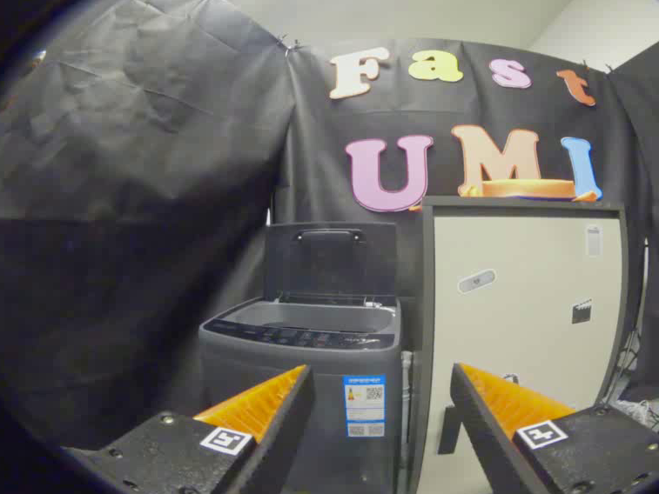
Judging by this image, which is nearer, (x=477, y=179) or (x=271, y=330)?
(x=271, y=330)

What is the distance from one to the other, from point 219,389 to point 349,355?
262 mm

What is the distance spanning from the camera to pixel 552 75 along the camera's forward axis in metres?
0.738

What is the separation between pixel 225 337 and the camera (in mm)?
443

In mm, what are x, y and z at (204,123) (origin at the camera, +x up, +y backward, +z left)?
(375, -656, 359)

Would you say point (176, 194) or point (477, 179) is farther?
point (477, 179)

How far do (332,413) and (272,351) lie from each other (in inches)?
5.91

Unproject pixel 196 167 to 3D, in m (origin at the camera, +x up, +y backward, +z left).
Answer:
(0.226, -0.643, 0.346)

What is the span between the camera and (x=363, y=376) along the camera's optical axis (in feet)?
1.276

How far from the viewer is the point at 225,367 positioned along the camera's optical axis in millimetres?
433

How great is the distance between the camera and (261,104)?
2.822ft

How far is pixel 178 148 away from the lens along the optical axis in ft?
1.936

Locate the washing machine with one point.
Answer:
(317,415)

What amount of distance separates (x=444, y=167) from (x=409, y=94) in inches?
14.83

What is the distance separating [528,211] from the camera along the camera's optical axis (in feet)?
1.098

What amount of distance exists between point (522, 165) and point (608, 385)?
83.5 centimetres

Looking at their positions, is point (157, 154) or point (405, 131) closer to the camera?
point (157, 154)

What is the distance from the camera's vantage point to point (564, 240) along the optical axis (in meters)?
0.320

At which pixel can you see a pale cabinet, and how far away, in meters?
(521,320), 0.335 meters
